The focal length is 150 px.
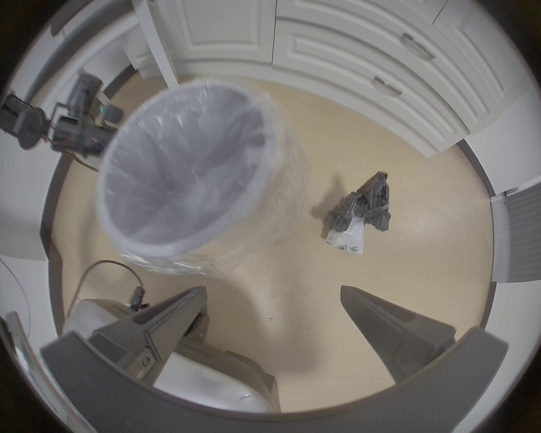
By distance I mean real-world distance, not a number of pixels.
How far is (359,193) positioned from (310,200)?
0.13 metres

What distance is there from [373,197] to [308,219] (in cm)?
16.6

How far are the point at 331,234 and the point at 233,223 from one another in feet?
0.91

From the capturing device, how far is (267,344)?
0.995 feet

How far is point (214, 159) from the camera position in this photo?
0.20 meters

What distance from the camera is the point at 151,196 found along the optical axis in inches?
7.60

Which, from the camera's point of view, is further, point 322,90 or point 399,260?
point 322,90

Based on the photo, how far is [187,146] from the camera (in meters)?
0.19

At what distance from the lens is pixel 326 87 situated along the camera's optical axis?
413 millimetres

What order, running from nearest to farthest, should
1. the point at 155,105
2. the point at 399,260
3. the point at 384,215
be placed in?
the point at 155,105 → the point at 384,215 → the point at 399,260

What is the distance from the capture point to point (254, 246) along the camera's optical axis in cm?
34.9

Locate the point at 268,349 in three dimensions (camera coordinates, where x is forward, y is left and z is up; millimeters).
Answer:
(300, 5, -347)

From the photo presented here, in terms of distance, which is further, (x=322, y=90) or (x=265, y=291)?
(x=322, y=90)

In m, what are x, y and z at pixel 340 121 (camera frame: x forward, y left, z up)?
(0.440, -0.253, 0.346)

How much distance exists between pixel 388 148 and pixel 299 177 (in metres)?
0.41

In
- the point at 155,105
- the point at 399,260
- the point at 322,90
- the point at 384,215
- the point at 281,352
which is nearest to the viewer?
the point at 155,105

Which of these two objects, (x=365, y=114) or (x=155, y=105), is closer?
(x=155, y=105)

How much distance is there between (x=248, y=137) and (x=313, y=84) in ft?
1.74

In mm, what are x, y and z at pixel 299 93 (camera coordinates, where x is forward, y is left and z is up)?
(455, -112, 474)

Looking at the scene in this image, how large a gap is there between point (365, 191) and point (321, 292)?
26.1 centimetres

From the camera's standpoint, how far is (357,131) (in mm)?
436

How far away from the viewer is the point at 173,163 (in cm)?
20.2

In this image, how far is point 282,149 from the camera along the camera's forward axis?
0.439 ft
